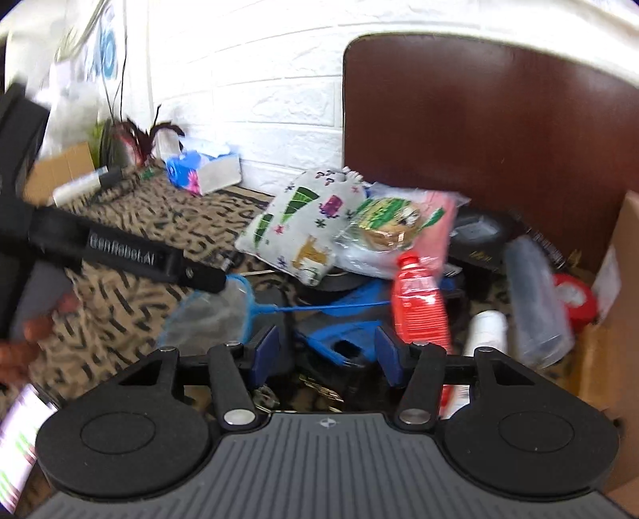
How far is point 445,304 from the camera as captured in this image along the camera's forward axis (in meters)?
0.21

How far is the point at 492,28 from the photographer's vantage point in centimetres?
21.5

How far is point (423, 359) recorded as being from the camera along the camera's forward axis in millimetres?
86

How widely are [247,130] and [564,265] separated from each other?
0.53 m

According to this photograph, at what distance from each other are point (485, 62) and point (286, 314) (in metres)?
0.31

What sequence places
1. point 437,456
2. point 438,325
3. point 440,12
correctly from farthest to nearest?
1. point 440,12
2. point 438,325
3. point 437,456

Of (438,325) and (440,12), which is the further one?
(440,12)

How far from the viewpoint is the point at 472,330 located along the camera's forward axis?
0.20 m

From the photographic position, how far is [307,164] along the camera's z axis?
17.98 inches

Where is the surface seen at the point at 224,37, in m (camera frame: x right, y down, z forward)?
(-0.194, -0.416, 0.424)

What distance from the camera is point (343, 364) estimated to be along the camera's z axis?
0.551 ft

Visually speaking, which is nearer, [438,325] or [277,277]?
[438,325]

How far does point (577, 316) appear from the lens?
195 mm

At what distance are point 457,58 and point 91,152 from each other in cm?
120.5

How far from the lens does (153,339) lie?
0.737 feet

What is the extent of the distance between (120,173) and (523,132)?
843mm

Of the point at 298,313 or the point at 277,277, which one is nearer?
the point at 298,313

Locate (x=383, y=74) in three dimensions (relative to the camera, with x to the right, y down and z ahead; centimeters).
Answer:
(6.7, -22.1, 30.6)

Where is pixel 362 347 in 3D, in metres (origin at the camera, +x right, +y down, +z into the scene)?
(0.021, 0.054, 0.176)

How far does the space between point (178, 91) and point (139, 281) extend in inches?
20.87

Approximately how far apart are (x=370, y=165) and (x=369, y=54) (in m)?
0.15

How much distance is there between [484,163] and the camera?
284 mm

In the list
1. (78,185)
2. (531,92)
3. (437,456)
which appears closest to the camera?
(437,456)
